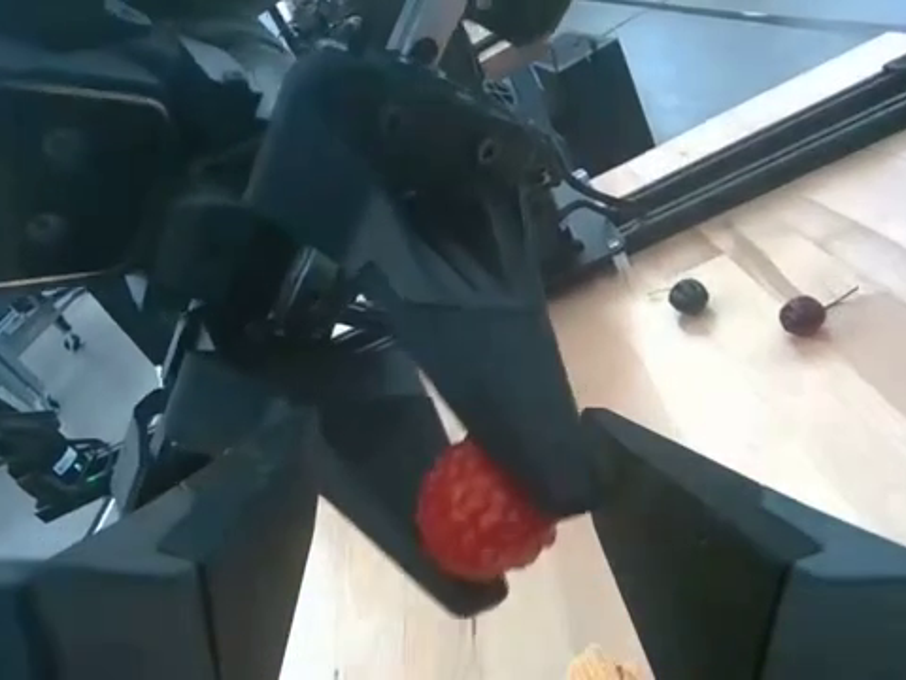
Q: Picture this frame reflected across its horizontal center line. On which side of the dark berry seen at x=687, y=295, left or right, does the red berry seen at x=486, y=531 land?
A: Left.
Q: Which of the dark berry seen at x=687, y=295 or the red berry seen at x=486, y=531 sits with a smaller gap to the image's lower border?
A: The red berry.
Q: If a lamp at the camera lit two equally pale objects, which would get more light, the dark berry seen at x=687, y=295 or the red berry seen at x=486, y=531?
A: The red berry.
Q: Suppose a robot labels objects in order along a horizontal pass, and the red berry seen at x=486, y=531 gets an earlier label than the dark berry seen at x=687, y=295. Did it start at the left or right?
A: Left.
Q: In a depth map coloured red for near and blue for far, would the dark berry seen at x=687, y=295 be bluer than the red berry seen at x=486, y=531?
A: Yes.
